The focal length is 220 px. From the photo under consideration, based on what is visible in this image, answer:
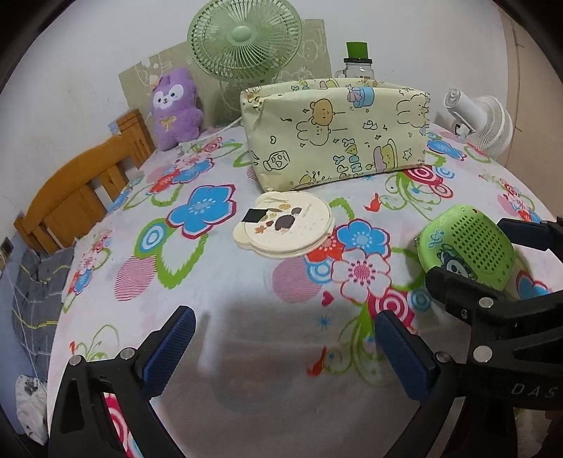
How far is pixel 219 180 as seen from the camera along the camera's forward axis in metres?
0.26

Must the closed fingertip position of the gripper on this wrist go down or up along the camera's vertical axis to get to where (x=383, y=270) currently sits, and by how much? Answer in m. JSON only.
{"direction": "up", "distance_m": 0.019}

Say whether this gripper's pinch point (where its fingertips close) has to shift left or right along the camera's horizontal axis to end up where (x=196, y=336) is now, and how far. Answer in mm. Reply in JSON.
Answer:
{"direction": "left", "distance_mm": 56}

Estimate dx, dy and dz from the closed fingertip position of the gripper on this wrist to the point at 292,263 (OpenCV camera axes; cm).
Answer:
(0.7, -2.3, 2.3)

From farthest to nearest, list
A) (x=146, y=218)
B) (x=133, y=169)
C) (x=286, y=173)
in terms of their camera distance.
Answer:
(x=133, y=169)
(x=146, y=218)
(x=286, y=173)

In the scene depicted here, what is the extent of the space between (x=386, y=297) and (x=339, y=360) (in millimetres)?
49

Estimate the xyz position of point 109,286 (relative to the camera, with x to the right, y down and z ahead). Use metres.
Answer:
(-0.180, 0.042, 0.167)

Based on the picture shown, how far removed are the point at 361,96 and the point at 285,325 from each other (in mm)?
188

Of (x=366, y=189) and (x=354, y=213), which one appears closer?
(x=354, y=213)

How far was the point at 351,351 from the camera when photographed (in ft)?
0.34

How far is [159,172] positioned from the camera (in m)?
0.35

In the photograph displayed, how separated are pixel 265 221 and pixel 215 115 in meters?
0.51

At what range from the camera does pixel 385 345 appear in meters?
0.09

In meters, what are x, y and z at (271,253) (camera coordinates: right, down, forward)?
(-0.009, 0.005, 0.158)

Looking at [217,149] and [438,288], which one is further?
[217,149]

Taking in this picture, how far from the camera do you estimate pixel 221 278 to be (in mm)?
155

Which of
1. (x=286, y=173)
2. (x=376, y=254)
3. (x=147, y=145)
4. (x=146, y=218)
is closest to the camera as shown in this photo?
(x=376, y=254)

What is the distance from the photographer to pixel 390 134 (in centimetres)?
17.6

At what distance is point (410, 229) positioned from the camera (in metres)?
0.15

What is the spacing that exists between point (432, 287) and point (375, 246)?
0.06m

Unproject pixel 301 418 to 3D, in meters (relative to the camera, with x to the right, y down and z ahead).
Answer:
(0.009, 0.087, 0.084)

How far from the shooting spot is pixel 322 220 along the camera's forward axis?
0.543ft

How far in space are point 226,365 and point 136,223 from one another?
0.743 feet

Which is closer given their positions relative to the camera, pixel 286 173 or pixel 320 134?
pixel 320 134

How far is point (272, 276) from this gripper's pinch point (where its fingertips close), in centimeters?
2.4

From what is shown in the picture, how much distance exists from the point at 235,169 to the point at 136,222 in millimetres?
153

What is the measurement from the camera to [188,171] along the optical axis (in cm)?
31.0
